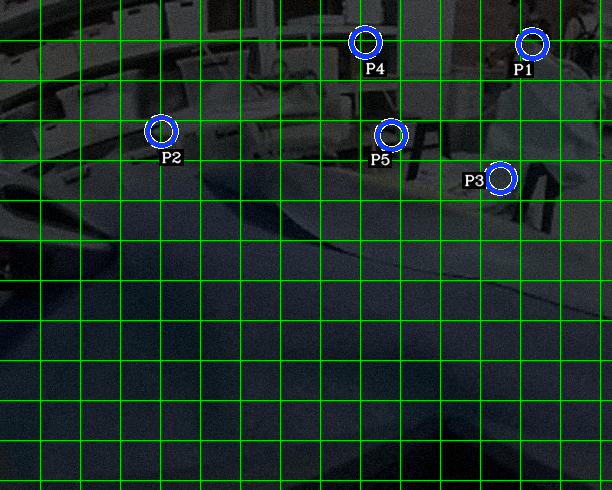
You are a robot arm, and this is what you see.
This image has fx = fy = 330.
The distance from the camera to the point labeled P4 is 2.59 meters.
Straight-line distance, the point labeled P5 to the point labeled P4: 0.84 meters.
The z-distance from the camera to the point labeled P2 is 1.23 meters.
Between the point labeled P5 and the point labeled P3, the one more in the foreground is the point labeled P3.
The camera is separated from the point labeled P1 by 0.72 meters.
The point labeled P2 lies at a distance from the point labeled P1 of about 1.26 meters.
